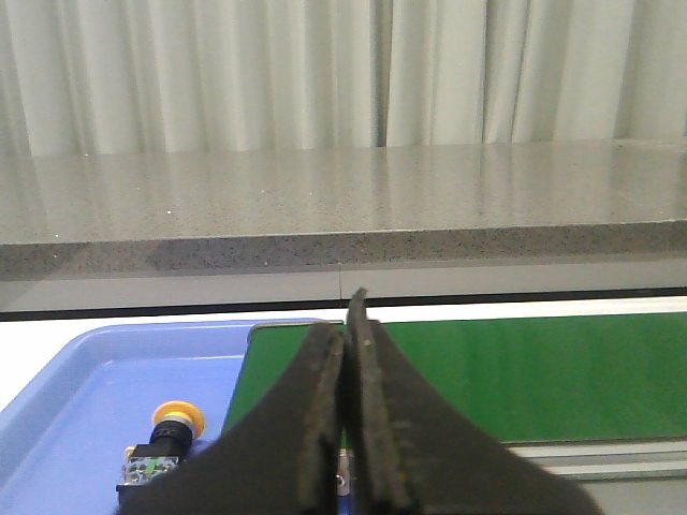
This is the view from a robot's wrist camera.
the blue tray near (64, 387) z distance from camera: 0.464 metres
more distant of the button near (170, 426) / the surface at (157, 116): The surface at (157, 116)
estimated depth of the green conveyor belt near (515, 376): 0.364 metres
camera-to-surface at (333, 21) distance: 1.098 metres
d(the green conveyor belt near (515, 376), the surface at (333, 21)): 0.921 metres
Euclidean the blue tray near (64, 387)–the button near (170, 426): 0.144 metres
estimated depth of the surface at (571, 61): 1.115 metres
